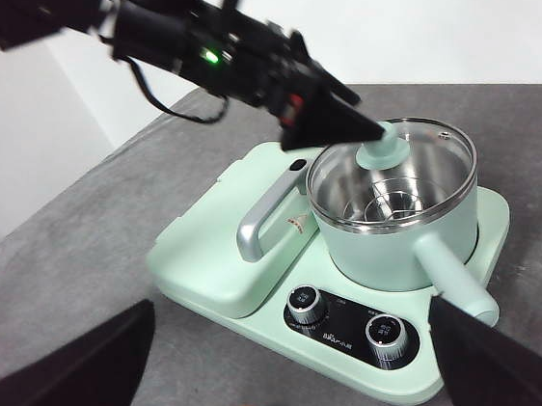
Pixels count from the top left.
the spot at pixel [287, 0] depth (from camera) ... 84.5 cm.
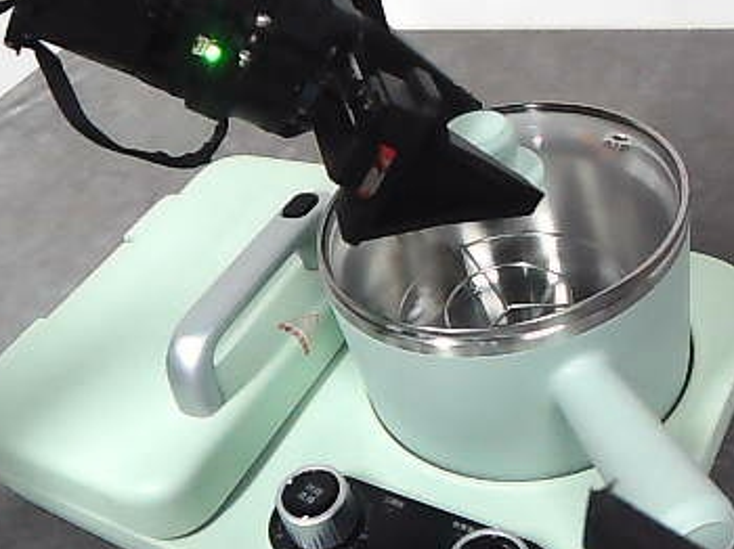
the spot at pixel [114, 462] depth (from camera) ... 43.7 cm.
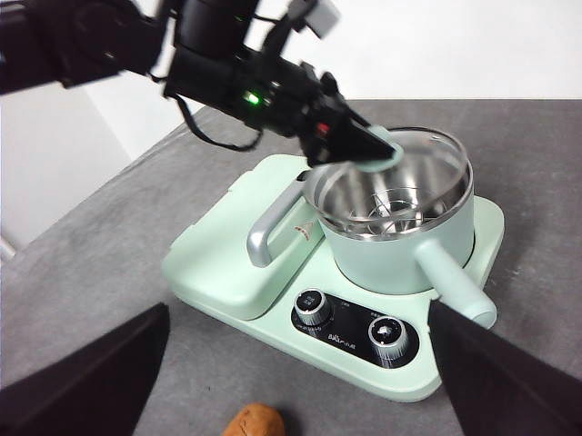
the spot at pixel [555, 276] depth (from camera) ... 43.6 cm.
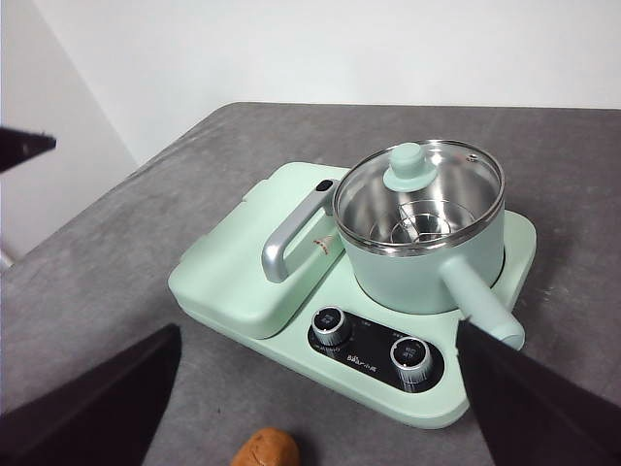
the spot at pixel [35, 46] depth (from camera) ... 126.7 cm.
